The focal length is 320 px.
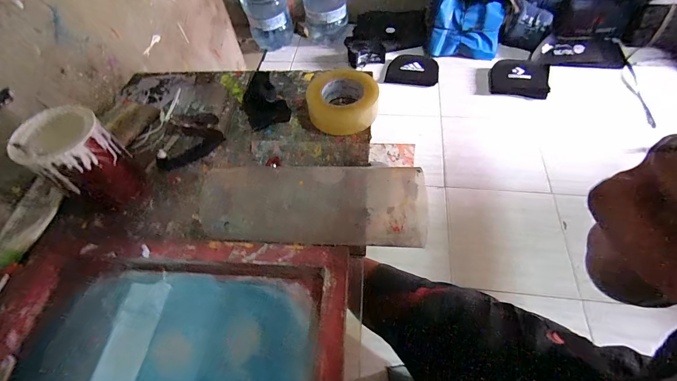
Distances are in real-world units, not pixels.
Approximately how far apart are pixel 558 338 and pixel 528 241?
2.546ft

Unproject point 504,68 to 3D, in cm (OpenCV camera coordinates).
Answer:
(79.8, -58.7, 151.7)

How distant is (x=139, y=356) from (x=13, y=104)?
449 mm

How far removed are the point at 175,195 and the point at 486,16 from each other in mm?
1677

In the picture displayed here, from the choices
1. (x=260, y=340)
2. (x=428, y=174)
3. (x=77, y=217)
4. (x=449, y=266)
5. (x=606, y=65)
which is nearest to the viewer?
(x=260, y=340)

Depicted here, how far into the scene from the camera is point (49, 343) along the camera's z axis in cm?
42.4

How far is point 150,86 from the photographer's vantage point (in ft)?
2.27

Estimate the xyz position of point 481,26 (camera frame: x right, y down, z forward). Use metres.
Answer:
(0.713, -0.818, 1.573)

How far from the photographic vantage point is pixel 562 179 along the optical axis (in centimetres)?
121.3

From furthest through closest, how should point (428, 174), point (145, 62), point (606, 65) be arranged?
point (606, 65) → point (428, 174) → point (145, 62)

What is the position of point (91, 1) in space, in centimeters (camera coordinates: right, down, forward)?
(-49.3, -37.8, 63.0)

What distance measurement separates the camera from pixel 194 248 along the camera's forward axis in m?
0.43

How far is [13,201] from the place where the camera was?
510 millimetres

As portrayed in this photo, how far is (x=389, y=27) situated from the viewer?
67.39 inches

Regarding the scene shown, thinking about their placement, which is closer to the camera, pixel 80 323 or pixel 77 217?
pixel 80 323

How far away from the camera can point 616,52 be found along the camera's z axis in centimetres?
150.8

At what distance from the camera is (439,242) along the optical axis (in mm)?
1159

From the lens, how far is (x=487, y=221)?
1185 millimetres

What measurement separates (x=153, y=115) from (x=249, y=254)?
40.4 centimetres

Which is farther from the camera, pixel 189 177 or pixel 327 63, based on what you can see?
pixel 327 63

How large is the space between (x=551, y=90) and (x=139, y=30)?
5.342ft

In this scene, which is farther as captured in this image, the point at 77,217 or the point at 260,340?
the point at 77,217

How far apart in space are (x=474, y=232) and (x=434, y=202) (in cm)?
17.8
